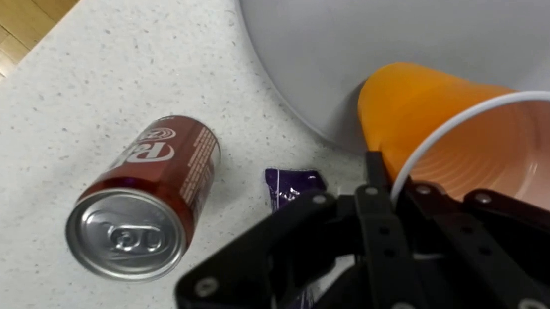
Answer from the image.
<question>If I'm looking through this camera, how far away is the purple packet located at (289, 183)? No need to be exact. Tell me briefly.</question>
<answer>Roughly 0.27 m.</answer>
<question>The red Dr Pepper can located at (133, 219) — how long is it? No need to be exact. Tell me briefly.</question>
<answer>Best guess, 0.11 m.</answer>
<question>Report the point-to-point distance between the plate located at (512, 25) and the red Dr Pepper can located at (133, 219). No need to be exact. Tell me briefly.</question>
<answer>Roughly 0.26 m in a straight line.</answer>
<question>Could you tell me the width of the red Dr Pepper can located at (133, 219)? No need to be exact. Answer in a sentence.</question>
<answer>It measures about 0.05 m.</answer>
